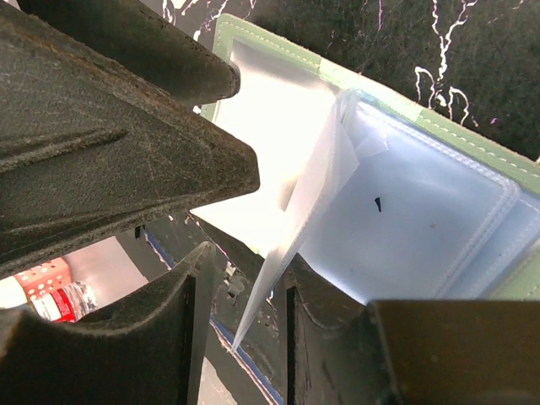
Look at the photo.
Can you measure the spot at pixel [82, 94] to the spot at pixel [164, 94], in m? 0.017m
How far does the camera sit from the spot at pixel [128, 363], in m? 0.054m
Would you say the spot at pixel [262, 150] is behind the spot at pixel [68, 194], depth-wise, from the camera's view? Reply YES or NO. YES
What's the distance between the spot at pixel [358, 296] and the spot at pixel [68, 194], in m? 0.116m
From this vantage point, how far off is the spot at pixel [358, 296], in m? 0.153m
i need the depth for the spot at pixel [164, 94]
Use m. 0.082m
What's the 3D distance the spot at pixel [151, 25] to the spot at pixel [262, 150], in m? 0.070m
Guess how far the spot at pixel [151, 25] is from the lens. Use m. 0.143m
